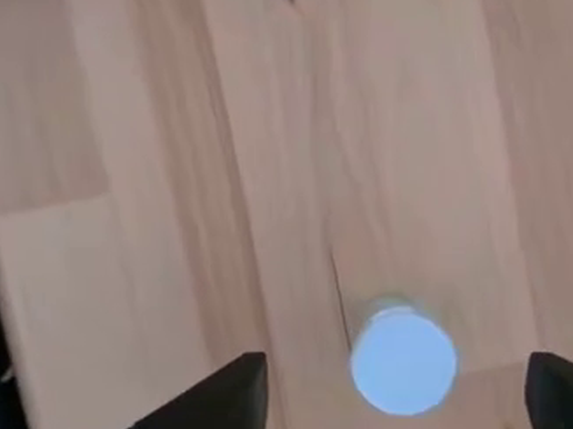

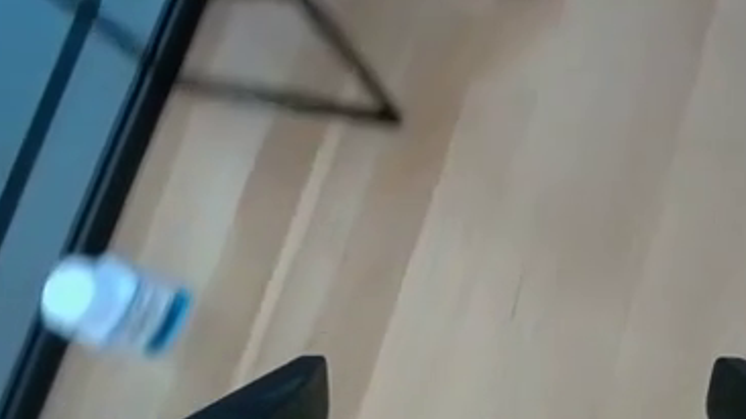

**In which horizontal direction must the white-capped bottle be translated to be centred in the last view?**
right

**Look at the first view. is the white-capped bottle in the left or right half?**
right

